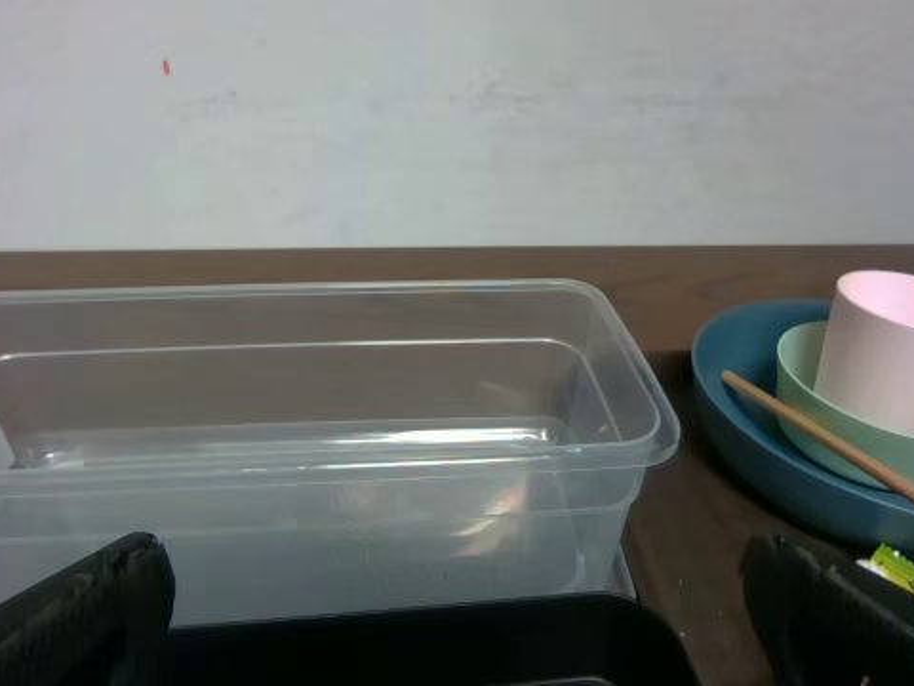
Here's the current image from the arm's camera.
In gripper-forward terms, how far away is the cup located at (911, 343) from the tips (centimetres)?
It's 20.5 centimetres.

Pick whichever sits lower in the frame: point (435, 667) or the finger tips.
Point (435, 667) is lower in the frame.

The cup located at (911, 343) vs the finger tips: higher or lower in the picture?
The cup located at (911, 343) is higher in the picture.

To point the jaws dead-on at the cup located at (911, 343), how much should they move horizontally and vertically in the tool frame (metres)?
The in-plane displacement from the gripper axis to the cup located at (911, 343) amounts to 0.229 metres right and 0.062 metres down.

